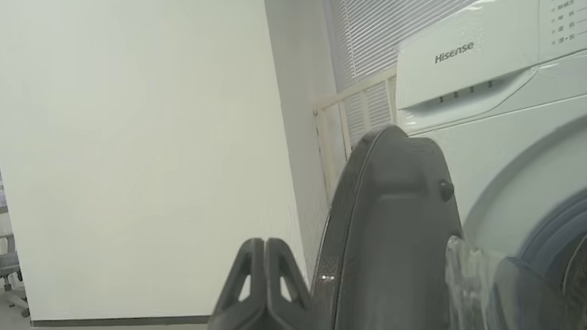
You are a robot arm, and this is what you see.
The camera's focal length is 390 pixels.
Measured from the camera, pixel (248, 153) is 5.4 ft away.
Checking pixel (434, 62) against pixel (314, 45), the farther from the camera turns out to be pixel (314, 45).
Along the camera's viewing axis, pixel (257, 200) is 5.3 ft out.
